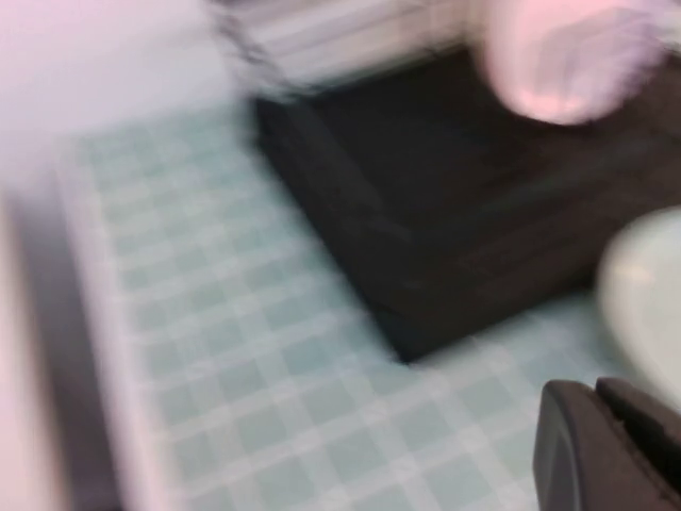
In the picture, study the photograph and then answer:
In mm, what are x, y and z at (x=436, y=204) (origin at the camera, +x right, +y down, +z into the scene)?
(77, -47, 532)

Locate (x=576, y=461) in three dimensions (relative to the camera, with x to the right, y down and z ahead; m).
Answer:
(0.031, 0.027, 0.088)

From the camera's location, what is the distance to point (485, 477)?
1.266ft

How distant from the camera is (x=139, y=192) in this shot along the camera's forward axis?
575 mm

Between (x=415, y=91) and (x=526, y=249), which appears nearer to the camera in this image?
(x=526, y=249)

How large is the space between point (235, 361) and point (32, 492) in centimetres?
14.7

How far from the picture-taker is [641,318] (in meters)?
0.434

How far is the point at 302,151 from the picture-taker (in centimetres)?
58.1

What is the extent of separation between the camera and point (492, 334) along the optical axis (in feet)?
1.478

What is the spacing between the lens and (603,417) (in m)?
0.097

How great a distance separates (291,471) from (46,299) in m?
0.461

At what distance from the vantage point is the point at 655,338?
42.6cm

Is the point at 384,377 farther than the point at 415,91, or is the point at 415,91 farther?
the point at 415,91

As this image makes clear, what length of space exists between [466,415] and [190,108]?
16.25 inches

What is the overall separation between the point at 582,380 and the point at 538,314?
57 mm

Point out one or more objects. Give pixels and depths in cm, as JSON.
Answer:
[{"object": "rack", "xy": [426, 246], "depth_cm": 49.9}, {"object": "plate", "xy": [649, 286], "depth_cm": 45.0}]

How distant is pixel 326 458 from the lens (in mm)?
404
